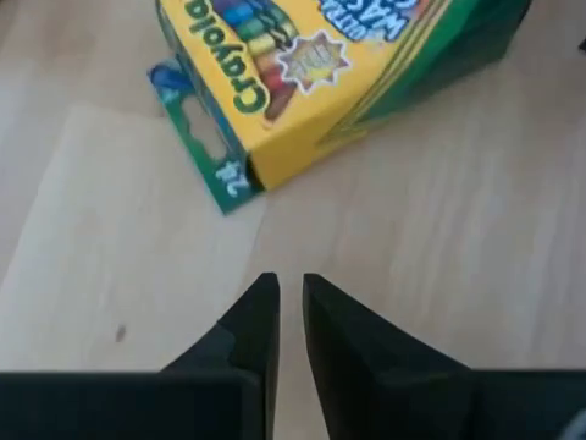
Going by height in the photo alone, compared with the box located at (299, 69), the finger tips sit lower.
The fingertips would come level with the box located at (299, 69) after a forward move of 3.4 cm.
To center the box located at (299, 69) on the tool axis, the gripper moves 0.3 cm right and 5.9 cm up.
